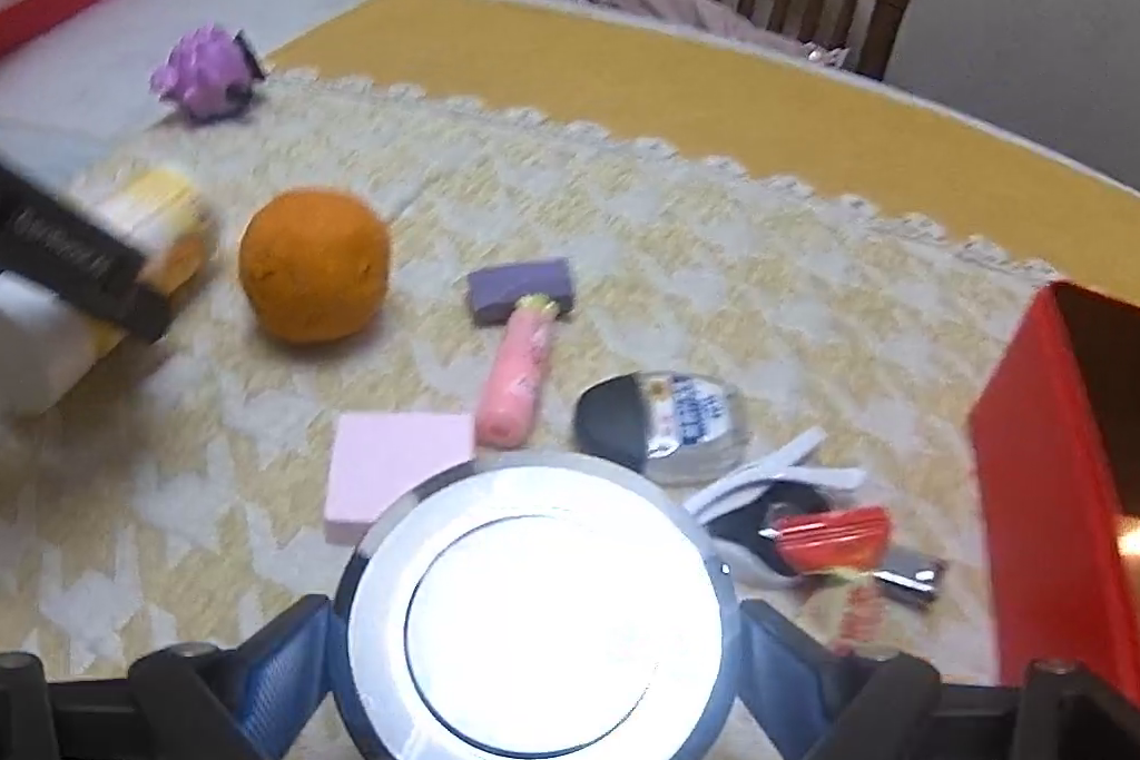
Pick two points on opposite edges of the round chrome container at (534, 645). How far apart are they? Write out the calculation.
Actual size ≈ 6.4 cm
Opposite edges: (333, 646), (736, 646)
Apparent size = 736 - 333 = 403 px
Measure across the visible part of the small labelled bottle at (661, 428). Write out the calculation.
Actual size ≈ 5.4 cm
Opposite edges: (575, 428), (747, 428)
Apparent size = 747 - 575 = 172 px
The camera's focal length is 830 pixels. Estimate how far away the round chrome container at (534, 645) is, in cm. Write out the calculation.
Depth = focal length * actual size / apparent size = 830 * 6.4 / 403 = 13.2 cm
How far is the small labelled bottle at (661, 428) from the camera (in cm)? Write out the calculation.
Depth = focal length * actual size / apparent size = 830 * 5.4 / 172 = 26.1 cm
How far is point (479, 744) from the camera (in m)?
0.118
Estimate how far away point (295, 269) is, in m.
0.254
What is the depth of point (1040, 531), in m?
0.207
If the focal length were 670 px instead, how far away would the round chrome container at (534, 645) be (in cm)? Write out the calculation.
Depth = focal length * actual size / apparent size = 670 * 6.4 / 403 = 10.6 cm
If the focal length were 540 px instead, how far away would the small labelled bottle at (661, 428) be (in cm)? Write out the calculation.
Depth = focal length * actual size / apparent size = 540 * 5.4 / 172 = 17.0 cm
